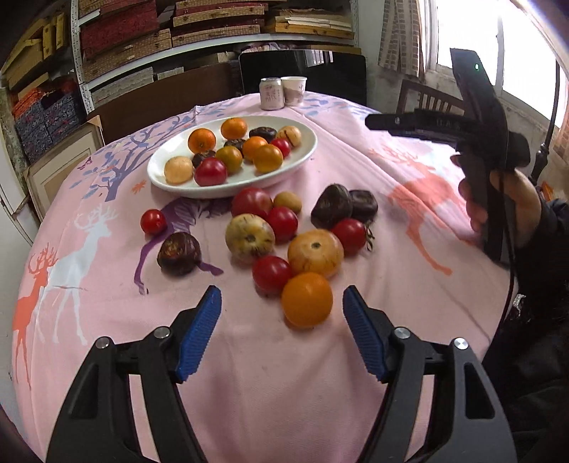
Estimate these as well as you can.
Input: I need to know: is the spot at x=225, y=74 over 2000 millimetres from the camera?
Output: no
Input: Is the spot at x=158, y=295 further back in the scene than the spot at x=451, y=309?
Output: yes
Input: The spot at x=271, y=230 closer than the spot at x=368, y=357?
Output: no
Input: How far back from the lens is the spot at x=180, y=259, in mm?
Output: It's 173 millimetres away.
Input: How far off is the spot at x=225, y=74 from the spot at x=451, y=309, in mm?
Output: My estimate is 1400 millimetres.
